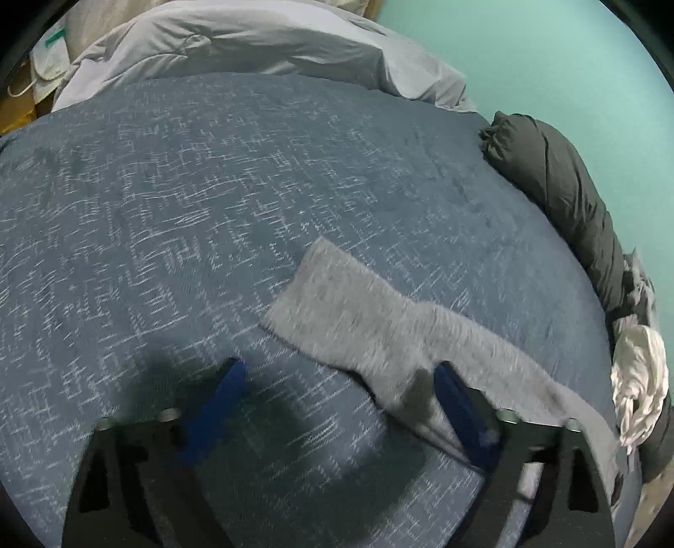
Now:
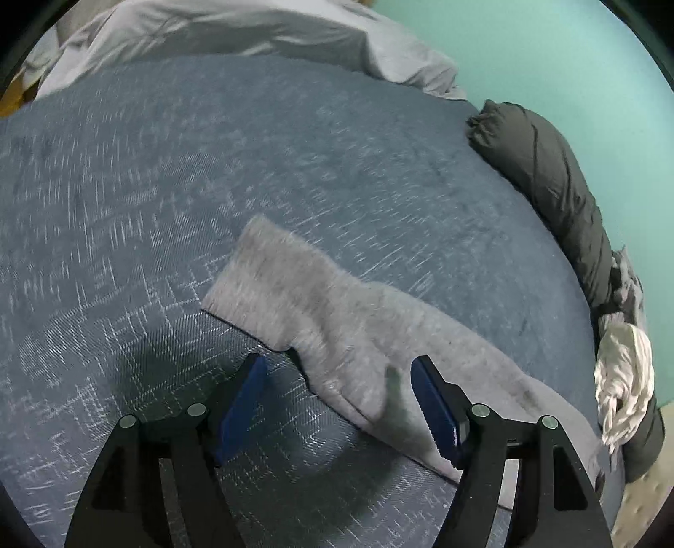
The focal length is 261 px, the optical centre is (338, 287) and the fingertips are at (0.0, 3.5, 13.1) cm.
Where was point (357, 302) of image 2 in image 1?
[415, 322]
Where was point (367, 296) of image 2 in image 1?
[423, 316]
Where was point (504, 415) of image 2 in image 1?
[530, 420]
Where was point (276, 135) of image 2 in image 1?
[317, 157]
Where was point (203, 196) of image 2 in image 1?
[257, 218]
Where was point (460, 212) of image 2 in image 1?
[485, 228]
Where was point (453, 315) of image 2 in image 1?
[489, 327]
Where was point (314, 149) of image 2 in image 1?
[353, 171]
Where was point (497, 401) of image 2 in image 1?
[528, 405]
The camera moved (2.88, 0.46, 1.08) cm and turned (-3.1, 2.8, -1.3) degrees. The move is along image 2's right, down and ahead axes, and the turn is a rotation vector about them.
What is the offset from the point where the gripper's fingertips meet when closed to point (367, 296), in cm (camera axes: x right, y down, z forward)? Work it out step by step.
In image 1: (423, 316)
Lens distortion: too large to triangulate
Depth ~ 14.0 cm
Right of the camera = (x - centre x) * depth / focal length = (367 - 338) * 14.0 / 261 = 1.6 cm
Down from the camera = (y - centre y) * depth / focal length = (296 - 287) * 14.0 / 261 = 0.5 cm
From the fingertips = (right, down, depth) - fingertips = (1.6, 0.5, 14.0) - (0.0, 3.5, 13.1) = (1.6, -3.0, 0.9) cm
If I closed now, would that point be between the fingertips? no
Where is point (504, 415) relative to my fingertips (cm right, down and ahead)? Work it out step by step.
In image 1: (530, 420)
Lens distortion: too large to triangulate
Depth ~ 16.7 cm
Right of the camera ~ 14.1 cm
Down from the camera ~ 10.9 cm
From the fingertips = (right, down, depth) - fingertips = (14.1, 10.9, 16.7) - (0.0, 3.5, 13.1) = (14.1, 7.4, 3.6) cm
If I closed now, would that point be between the fingertips? no
